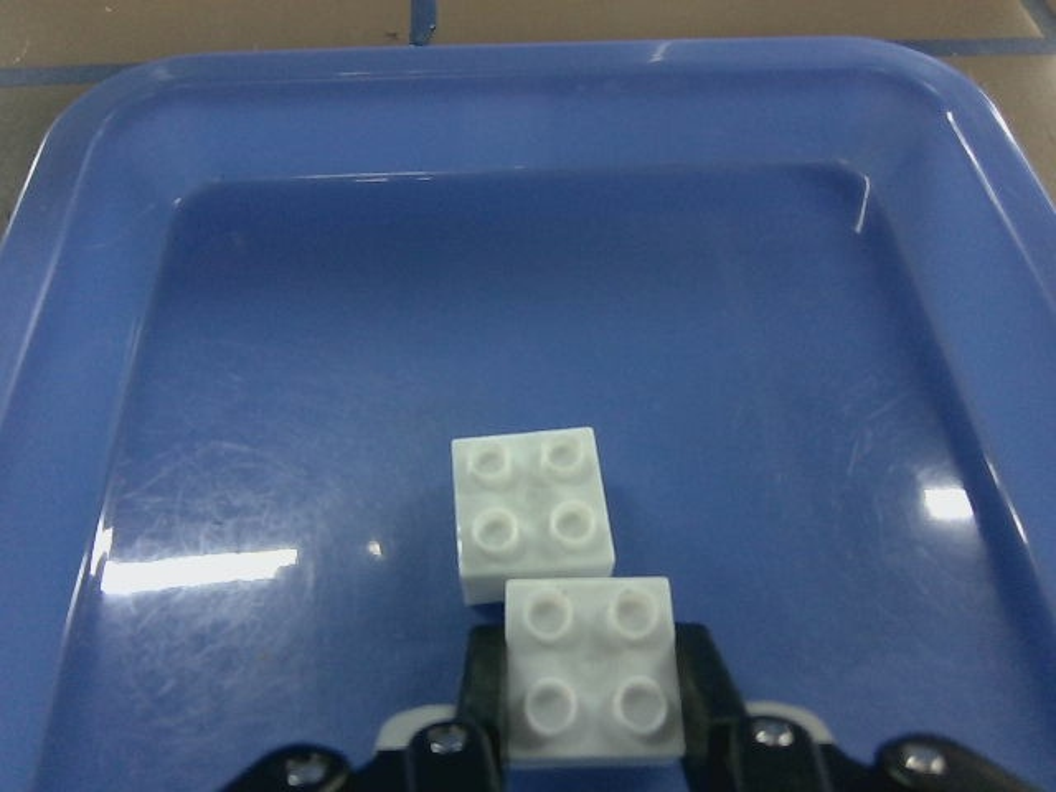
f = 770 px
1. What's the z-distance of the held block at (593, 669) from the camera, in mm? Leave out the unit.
139
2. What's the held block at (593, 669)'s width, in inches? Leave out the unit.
1.2
